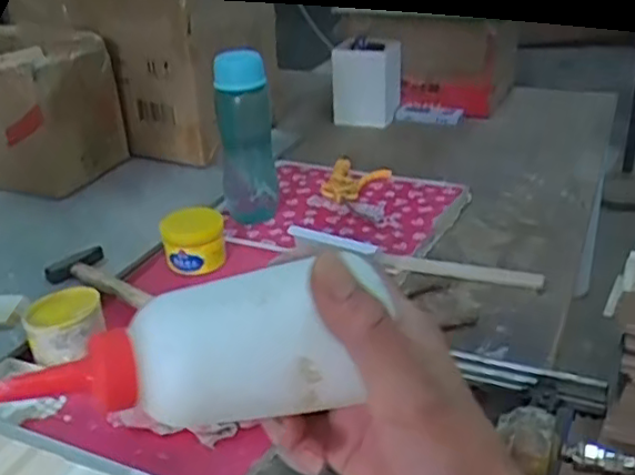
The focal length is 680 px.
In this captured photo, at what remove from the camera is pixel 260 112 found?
0.994 m

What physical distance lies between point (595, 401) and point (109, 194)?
0.811m

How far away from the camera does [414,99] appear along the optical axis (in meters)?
1.739

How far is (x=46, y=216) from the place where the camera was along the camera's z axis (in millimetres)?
1031

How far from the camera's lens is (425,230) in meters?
0.984

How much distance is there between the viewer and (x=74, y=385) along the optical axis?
0.244 metres

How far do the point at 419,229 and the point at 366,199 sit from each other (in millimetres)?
149

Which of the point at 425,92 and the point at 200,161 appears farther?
the point at 425,92

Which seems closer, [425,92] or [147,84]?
[147,84]

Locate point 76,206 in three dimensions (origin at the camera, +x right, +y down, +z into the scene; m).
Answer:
(-0.378, -0.048, 1.065)

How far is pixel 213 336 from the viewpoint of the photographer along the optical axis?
248 mm

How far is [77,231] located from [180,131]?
326mm

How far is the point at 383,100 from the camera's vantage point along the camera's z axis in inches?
62.71

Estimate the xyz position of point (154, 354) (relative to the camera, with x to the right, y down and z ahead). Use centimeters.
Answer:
(-5.9, 4.2, 24.5)

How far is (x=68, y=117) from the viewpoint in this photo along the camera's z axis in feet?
3.675

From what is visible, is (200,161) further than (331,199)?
Yes

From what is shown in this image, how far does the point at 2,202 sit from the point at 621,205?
221.3 cm

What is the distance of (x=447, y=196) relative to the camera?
3.556 ft

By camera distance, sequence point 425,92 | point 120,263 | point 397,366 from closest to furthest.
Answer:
point 397,366 → point 120,263 → point 425,92

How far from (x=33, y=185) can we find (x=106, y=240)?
228 mm

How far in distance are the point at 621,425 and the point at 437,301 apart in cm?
30.6

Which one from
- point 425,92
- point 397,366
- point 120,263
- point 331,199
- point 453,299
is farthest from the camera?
point 425,92

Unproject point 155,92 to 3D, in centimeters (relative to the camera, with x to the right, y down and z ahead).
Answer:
(-29.3, -26.3, 123.3)
